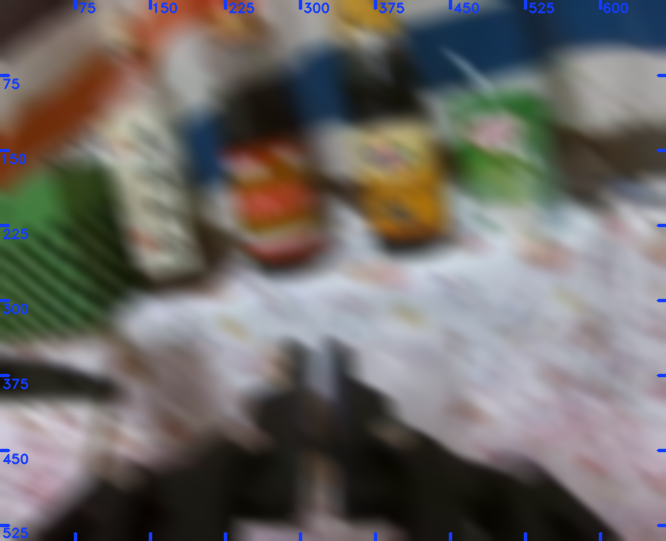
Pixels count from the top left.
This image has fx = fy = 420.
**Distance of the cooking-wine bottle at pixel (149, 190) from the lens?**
Roughly 31 cm.

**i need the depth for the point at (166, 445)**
Roughly 35 cm.

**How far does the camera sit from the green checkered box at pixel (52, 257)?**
Roughly 27 cm.

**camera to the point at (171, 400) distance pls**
Roughly 34 cm.

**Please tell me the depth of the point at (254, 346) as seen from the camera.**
Roughly 31 cm.

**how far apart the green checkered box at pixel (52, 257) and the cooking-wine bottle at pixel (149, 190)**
Roughly 10 cm.

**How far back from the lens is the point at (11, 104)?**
Roughly 30 cm.

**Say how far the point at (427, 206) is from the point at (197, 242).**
Roughly 19 cm.

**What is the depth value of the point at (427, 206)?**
Roughly 29 cm.

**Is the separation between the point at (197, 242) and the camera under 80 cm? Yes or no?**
Yes.

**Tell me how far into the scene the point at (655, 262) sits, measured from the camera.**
Roughly 27 cm.

